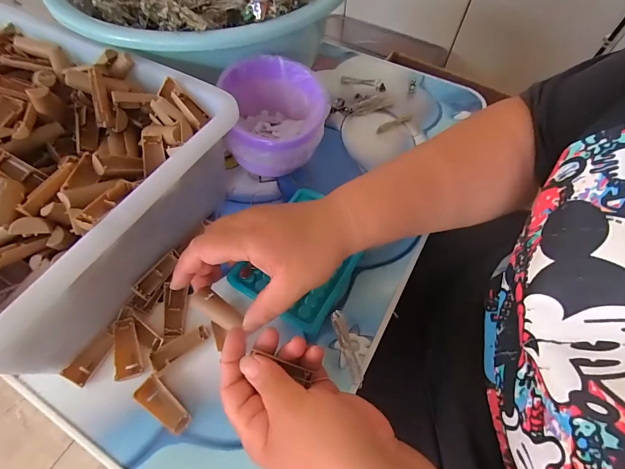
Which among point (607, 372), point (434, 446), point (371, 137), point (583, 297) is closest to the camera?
point (607, 372)

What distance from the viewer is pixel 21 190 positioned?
26.7 centimetres

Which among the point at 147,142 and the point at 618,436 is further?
the point at 147,142

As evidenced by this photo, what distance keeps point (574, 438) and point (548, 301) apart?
0.075 m

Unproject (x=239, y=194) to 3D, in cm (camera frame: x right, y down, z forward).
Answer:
(-8.5, -4.7, 38.5)

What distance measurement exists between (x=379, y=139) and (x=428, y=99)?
0.110 m

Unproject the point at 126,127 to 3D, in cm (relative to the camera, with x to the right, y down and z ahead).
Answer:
(-17.8, -10.3, 31.8)

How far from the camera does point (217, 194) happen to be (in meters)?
0.381

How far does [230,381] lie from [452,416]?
0.713 feet

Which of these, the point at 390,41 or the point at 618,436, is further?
the point at 390,41

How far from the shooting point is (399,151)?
0.440m

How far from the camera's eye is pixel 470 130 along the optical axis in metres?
0.289

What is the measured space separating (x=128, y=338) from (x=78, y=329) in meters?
0.041

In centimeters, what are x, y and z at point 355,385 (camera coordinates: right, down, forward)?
(3.5, 12.3, 27.1)

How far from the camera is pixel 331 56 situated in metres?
0.543

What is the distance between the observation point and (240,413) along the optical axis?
0.709 ft

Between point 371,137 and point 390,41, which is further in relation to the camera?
point 390,41

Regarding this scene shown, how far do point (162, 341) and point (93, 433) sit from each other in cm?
8.0

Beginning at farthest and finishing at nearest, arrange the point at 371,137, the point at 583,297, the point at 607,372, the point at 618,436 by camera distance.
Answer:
1. the point at 371,137
2. the point at 583,297
3. the point at 607,372
4. the point at 618,436

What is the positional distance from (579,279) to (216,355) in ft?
0.890

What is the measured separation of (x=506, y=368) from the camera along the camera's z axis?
228mm

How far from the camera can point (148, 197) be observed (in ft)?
0.802

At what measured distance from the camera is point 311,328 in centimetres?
29.3
